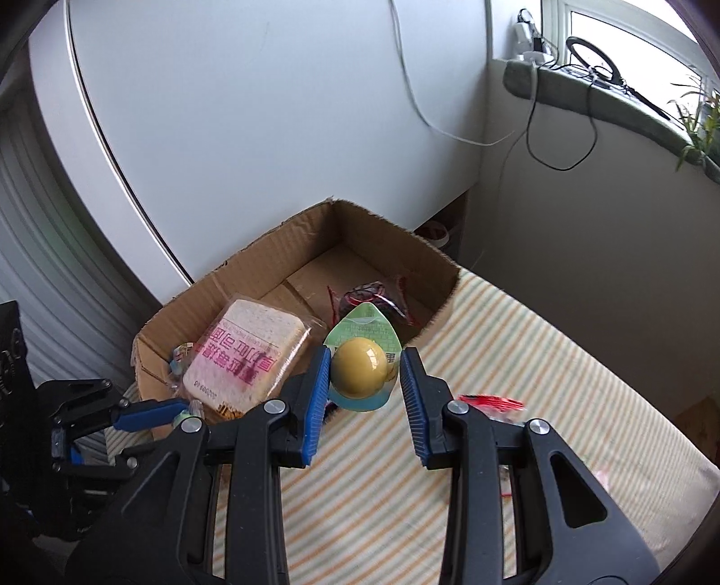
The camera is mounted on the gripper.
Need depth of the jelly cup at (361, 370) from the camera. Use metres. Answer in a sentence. As far as I can tell, the jelly cup at (361, 370) is 0.109 metres from the camera.
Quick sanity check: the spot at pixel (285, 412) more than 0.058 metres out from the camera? yep
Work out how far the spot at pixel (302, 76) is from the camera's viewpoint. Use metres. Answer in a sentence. The spot at pixel (302, 76) appears at a camera distance of 0.216 metres.
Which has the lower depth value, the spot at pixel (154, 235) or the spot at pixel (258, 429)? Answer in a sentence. For the spot at pixel (154, 235) versus the spot at pixel (258, 429), closer to the camera is the spot at pixel (258, 429).
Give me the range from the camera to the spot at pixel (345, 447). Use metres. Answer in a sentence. Seen from the camera, the spot at pixel (345, 447) lies at a depth of 0.182 metres.
